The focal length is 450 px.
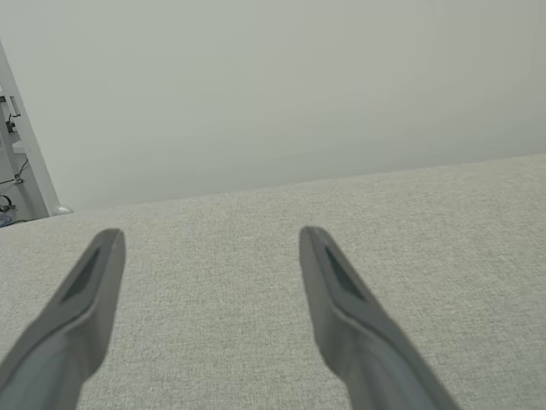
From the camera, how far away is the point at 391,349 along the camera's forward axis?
0.246 ft

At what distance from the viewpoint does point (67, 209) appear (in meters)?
0.797

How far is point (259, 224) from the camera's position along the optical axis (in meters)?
0.423

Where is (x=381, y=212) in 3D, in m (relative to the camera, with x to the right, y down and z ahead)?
(0.097, 0.006, 0.426)

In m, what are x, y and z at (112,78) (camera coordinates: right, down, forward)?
(-0.254, -0.204, 0.675)

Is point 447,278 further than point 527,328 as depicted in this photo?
Yes

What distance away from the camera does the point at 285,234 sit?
0.402 m

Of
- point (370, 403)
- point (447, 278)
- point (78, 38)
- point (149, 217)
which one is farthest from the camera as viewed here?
point (78, 38)

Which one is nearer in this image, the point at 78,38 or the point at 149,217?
the point at 149,217

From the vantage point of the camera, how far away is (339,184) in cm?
50.7

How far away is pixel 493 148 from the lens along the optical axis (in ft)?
2.431

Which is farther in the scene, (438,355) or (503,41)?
(503,41)

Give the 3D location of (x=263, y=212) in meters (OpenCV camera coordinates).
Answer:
(-0.010, 0.007, 0.450)

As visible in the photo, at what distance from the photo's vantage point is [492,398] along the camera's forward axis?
0.249 m

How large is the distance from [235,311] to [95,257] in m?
0.236

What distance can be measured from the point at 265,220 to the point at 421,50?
398 mm

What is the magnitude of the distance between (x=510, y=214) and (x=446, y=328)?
157 mm

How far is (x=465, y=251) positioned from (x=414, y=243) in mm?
36

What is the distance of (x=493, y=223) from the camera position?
0.393 metres

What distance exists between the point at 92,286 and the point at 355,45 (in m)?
0.647

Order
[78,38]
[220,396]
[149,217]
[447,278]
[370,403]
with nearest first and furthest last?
[370,403] → [220,396] → [447,278] → [149,217] → [78,38]

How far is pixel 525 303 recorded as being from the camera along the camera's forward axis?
30.6cm

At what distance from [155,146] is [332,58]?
12.29 inches
